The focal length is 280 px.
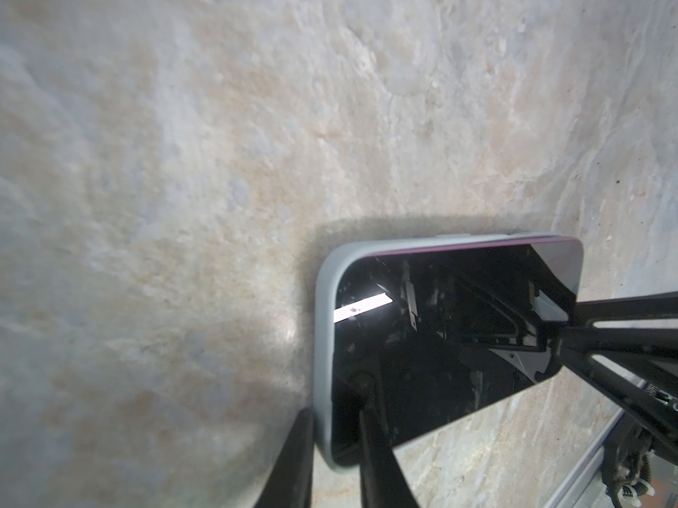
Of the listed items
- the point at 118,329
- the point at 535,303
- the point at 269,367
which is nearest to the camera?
the point at 118,329

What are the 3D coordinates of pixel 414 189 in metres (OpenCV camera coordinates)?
(0.028, -0.023, 0.108)

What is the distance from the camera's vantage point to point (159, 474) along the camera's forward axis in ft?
0.243

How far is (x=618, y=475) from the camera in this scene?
0.284 metres

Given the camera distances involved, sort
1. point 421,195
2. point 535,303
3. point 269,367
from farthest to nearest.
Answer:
point 535,303 > point 421,195 > point 269,367

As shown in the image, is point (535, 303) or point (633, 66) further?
point (633, 66)

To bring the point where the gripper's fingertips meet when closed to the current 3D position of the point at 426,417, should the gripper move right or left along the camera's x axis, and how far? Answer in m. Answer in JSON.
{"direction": "right", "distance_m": 0.036}

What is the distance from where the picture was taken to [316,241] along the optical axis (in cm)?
8.9

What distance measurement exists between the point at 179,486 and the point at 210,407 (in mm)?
22

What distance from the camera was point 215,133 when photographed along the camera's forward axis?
72 mm

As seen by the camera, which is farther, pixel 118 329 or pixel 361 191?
pixel 361 191

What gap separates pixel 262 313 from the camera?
0.083 meters

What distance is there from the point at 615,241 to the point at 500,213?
15.9 centimetres

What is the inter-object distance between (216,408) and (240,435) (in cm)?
1.2

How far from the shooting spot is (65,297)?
0.198 feet

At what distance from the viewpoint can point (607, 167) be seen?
19.4cm

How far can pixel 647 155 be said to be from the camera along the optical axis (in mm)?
228

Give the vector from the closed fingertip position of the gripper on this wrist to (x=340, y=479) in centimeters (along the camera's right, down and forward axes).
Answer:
(0.2, 2.8, 1.5)

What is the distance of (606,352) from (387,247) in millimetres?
117

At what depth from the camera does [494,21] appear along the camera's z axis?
0.388 feet

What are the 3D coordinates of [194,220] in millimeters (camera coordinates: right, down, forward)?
(-36, -8, 71)

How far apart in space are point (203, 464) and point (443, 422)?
9.0cm

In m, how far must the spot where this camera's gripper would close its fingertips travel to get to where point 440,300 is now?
0.055

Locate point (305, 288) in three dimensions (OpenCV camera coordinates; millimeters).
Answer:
(-11, 10, 89)

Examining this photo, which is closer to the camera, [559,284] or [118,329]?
[118,329]

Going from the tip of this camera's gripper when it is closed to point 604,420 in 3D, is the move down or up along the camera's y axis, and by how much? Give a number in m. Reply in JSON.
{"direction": "down", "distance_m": 0.095}

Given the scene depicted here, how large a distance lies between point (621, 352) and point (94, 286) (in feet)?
0.616
